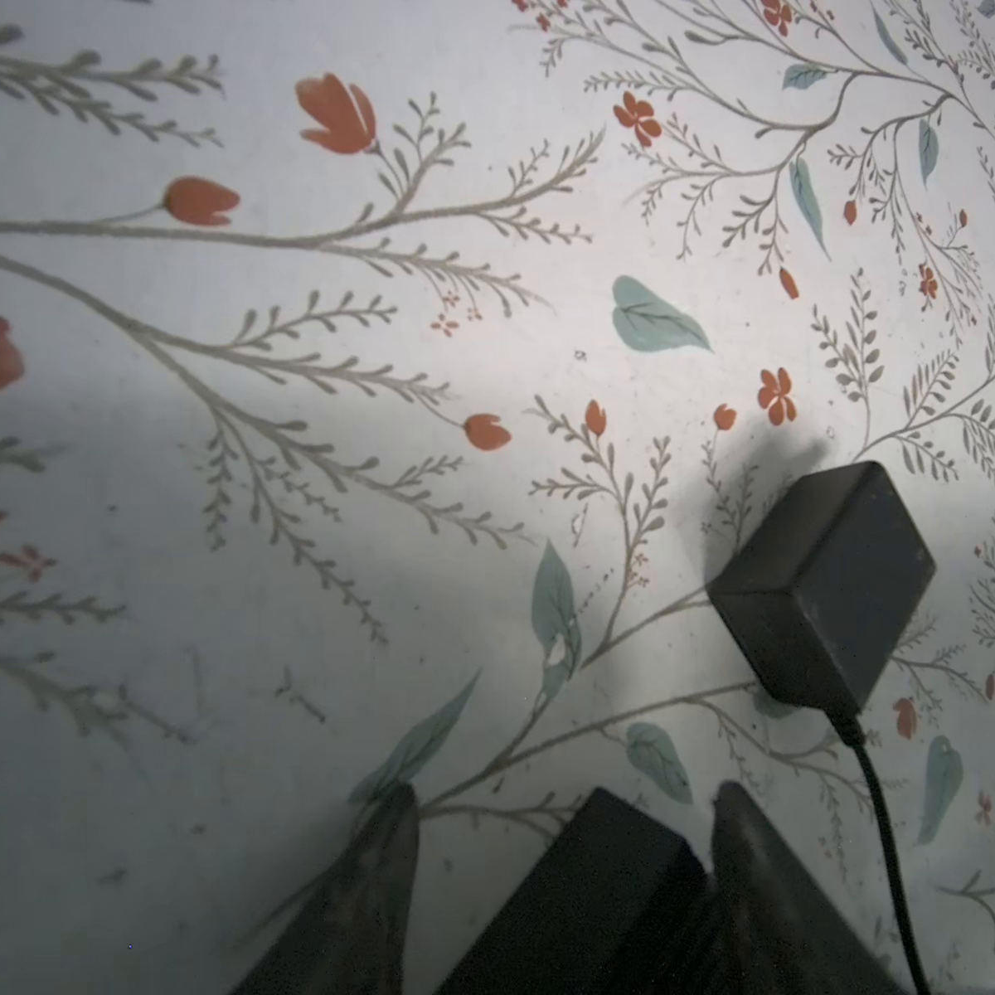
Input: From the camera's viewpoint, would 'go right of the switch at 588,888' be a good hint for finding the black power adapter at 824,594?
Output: Yes
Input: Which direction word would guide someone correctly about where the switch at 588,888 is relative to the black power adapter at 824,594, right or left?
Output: Left
